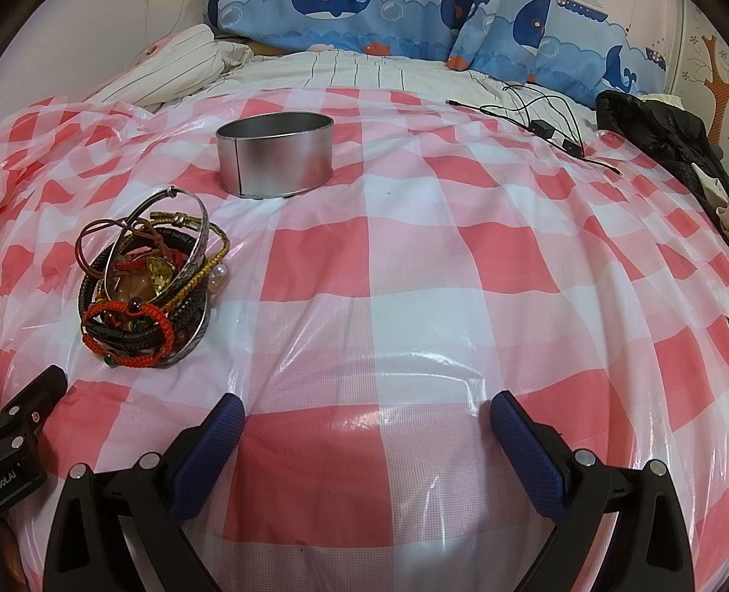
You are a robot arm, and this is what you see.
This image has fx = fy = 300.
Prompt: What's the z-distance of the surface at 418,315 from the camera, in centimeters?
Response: approximately 13.3 centimeters

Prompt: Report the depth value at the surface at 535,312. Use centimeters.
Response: approximately 13.7 centimeters

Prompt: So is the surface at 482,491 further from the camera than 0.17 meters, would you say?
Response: no

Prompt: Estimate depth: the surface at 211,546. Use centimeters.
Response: approximately 6.3 centimeters

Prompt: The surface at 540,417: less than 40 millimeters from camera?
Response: no

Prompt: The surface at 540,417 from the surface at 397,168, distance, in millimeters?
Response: approximately 202 millimeters

